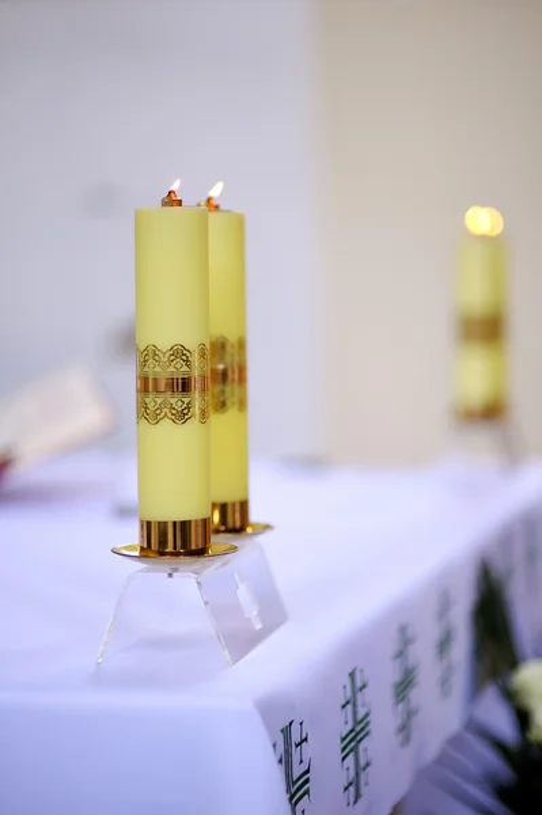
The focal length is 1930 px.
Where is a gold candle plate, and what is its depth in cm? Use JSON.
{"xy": [171, 558], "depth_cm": 162.7}
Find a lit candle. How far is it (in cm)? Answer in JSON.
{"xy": [174, 376], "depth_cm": 163.4}
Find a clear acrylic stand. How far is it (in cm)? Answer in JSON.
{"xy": [196, 607], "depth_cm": 162.9}
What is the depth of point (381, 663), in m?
1.853
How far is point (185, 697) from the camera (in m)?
1.497
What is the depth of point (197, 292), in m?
1.613
